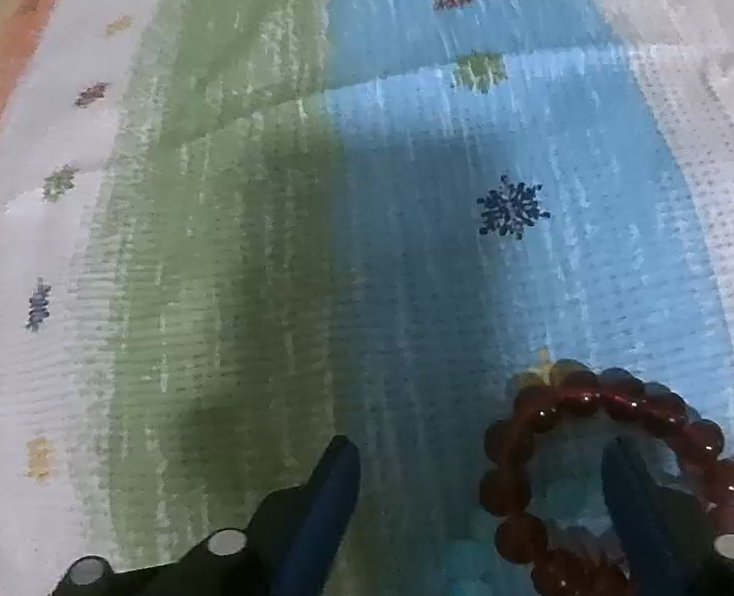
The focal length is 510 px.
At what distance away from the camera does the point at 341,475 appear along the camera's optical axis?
0.10 m

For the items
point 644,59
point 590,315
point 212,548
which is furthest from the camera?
point 644,59

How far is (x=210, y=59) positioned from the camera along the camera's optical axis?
8.24 inches

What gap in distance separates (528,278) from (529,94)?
0.07 metres

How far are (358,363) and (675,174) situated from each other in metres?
0.12

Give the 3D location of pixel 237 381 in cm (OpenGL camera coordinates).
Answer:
(-4.0, -2.5, -15.1)

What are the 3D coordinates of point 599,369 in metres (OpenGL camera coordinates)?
(0.065, -0.020, -0.131)

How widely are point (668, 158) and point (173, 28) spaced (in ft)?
0.79

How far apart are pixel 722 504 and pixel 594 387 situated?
0.05 metres

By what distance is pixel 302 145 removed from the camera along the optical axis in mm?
178

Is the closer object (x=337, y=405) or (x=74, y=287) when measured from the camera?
(x=337, y=405)

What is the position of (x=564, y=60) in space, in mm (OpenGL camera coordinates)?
(71, 92, -167)

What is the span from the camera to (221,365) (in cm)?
15.4

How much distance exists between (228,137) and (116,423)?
112 mm

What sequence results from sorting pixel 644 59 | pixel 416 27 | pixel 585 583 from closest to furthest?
pixel 585 583 < pixel 644 59 < pixel 416 27

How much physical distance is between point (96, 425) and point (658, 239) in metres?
0.20

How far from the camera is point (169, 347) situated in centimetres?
16.0

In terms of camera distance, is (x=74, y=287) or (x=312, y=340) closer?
(x=312, y=340)

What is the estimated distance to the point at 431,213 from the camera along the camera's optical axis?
6.23 inches

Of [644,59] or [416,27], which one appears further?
[416,27]

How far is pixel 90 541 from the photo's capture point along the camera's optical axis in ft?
0.47

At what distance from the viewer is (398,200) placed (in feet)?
0.53

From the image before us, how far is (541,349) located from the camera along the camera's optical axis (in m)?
0.14
